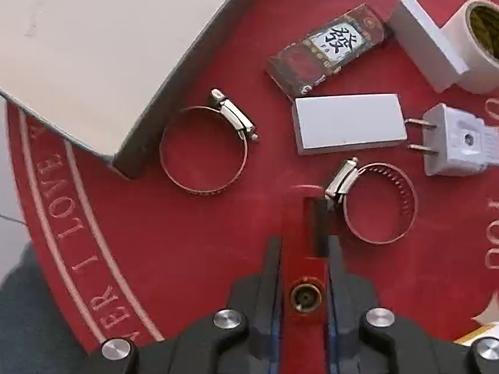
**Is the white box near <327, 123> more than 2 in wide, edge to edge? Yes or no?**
no

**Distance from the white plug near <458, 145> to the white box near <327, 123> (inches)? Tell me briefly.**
About 2.5 in, straight-line.

